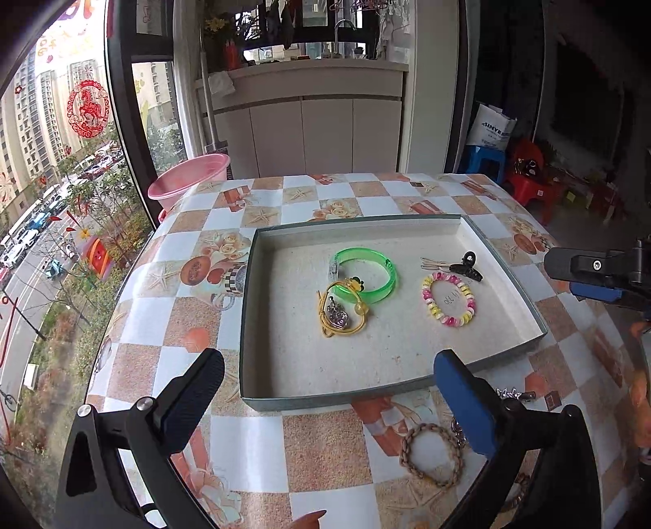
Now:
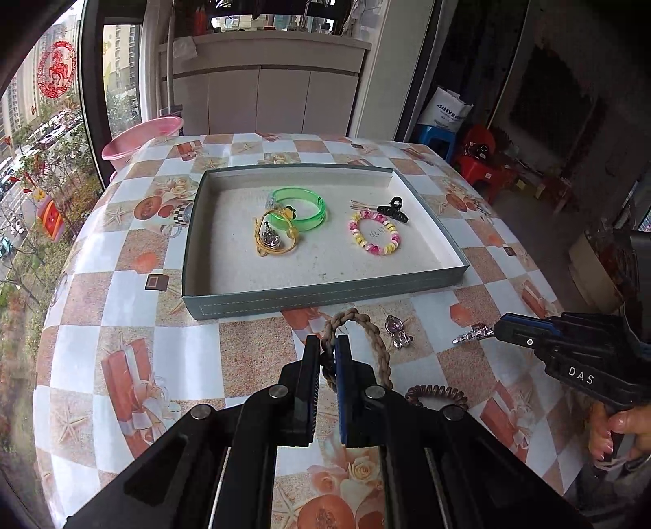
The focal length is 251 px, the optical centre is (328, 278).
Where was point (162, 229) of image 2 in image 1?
[213, 298]
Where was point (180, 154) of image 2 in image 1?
[227, 202]
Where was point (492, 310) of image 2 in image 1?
[565, 375]
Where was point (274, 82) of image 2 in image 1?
[318, 113]
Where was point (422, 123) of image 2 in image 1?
[470, 144]
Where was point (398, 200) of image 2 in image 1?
[470, 255]
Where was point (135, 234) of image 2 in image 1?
[183, 303]
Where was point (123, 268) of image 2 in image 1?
[172, 344]
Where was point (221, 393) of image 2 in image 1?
[285, 488]
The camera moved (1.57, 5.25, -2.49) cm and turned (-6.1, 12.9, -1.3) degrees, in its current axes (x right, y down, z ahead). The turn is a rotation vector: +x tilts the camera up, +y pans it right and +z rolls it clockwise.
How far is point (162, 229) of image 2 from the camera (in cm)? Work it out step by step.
In image 1: (213, 298)
Lens distortion: too large to triangulate
Estimated depth ≈ 25.2 cm
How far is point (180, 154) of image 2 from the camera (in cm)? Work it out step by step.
In image 1: (227, 202)
Lens distortion: too large to triangulate
Estimated depth ≈ 36.9 cm
